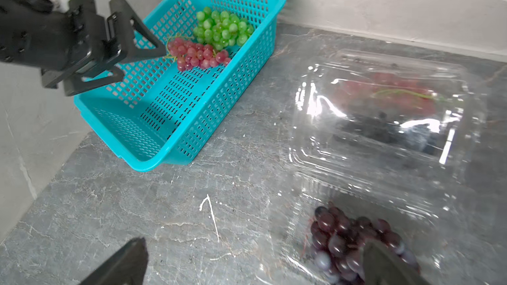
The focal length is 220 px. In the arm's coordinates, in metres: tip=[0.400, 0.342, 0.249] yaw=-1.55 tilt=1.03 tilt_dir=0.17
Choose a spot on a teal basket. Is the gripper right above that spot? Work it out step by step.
Teal basket: pixel (155, 115)
Where the gripper would land: (302, 262)
Gap right in the image ≈ -0.274 m
Gap up in the image ≈ 0.244 m
Image right, in the arm's axes = (cos(yaw), sin(yaw)) = (cos(-1.55), sin(-1.55)) = (0.021, -1.000)
Image up, in the arm's axes = (-sin(yaw), cos(yaw)) = (1.000, 0.021)
Move = gap right * image right + gap up * image up = -0.274 * (0.021, -1.000) + 0.244 * (1.000, 0.021) = (0.238, 0.279) m
New position = tip + move = (0.400, 0.342) + (0.238, 0.279) = (0.638, 0.621) m
Length of the move = sqrt(0.238^2 + 0.279^2) = 0.367 m
Lined up (within 0.02 m)? 0.367 >= 0.02, so no
